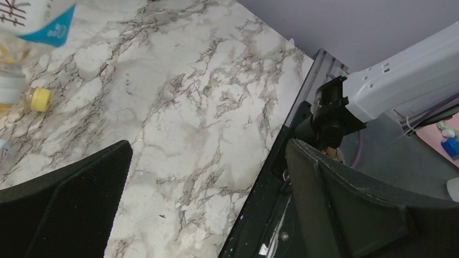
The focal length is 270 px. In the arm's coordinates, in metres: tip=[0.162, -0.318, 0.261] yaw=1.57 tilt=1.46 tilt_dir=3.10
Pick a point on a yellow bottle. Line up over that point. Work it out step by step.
Yellow bottle: at (36, 97)
Where the gripper would land: (137, 226)
Offset right in the picture ≈ -0.153 m
Offset up in the picture ≈ 0.135 m
Picture right, in the arm's axes = (cos(yaw), sin(yaw)) = (cos(1.57), sin(1.57)) = (0.001, 1.000)
Picture up, in the arm's axes = (-sin(yaw), cos(yaw)) = (-1.000, 0.001)
Move = offset right × picture right + offset up × picture up = -0.153 × (0.001, 1.000) + 0.135 × (-1.000, 0.001) = (-0.135, -0.153) m
Target = tip + move = (0.162, -0.318) + (-0.135, -0.153) = (0.027, -0.471) m
Distance to move = √((-0.135)² + (-0.153)²) = 0.204 m
Lined up already (within 0.02 m)? 0.204 ≥ 0.02, so no
